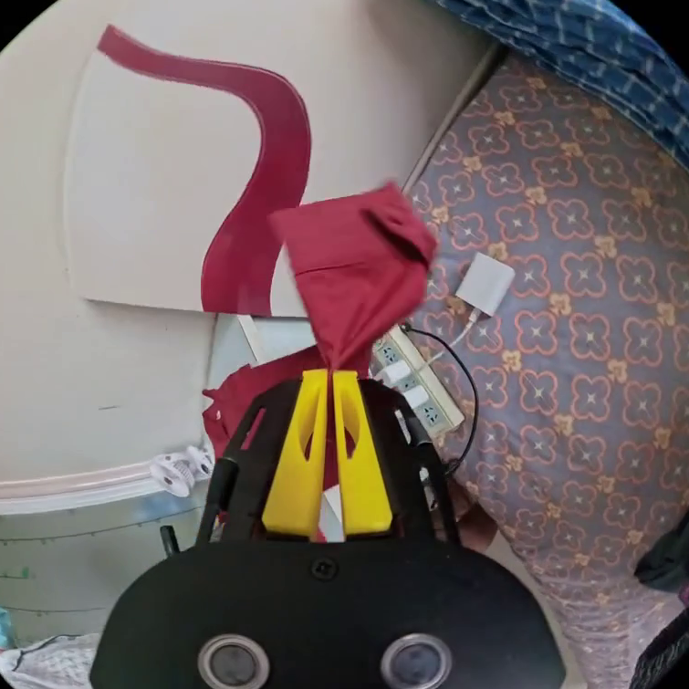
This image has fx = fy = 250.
Is the surface at (x=400, y=350) in excess of 31 inches from the lens?
[A] No
[B] Yes
A
For my depth test, please say which of the surface at (x=142, y=487) and the surface at (x=467, y=456) is the farther object.
[A] the surface at (x=142, y=487)
[B] the surface at (x=467, y=456)
A
the surface at (x=465, y=171) further than 7 inches from cam
[A] No
[B] Yes
B
Is the distance from the camera to the surface at (x=516, y=338) smaller than the distance from the camera to the surface at (x=417, y=318)?
[A] No
[B] Yes
B
Range to the surface at (x=272, y=246)?
[A] 21 inches
[B] 15 inches
A
Straight-line distance, the surface at (x=467, y=456) to the surface at (x=142, y=487)?
[A] 55 inches
[B] 26 inches
A
